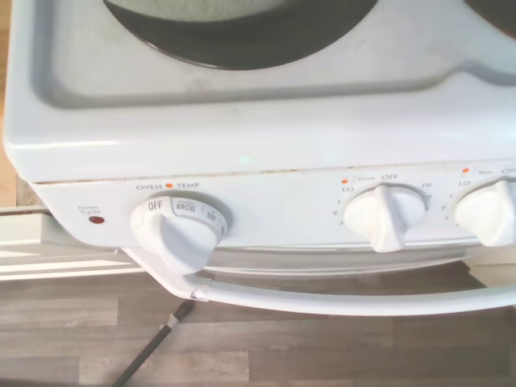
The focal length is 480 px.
Operator: Looking at the picture, what's the actual width of the oven knob near (179, 227)? [cm] Reply in plain English.
Robot: The oven knob near (179, 227) measures 5.6 centimeters across.
Operator: Camera distance of the oven knob near (179, 227)? [cm] Reply in plain English.
Robot: The oven knob near (179, 227) lies at roughly 29.1 centimeters from the camera.
